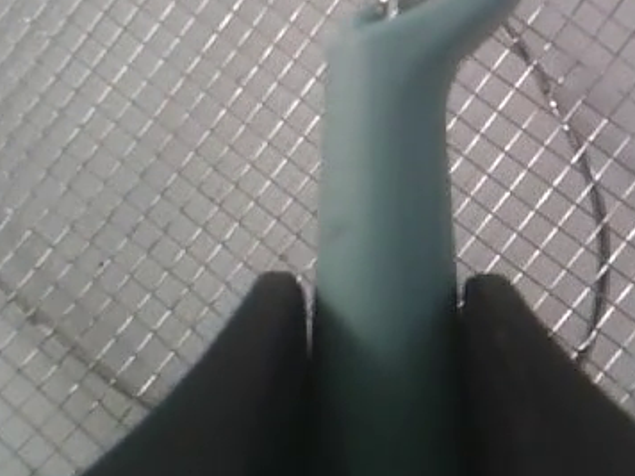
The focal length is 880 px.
### Tell me the distance from the viewpoint to the surface at (93, 382).
21.6 cm

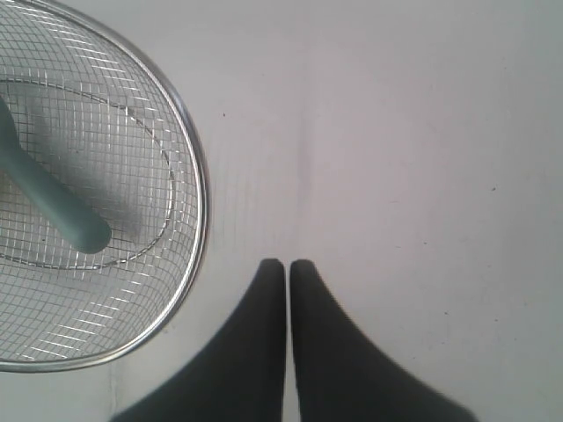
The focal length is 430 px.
### Tell me the distance from the viewpoint to the surface at (328, 150).
25.7 cm

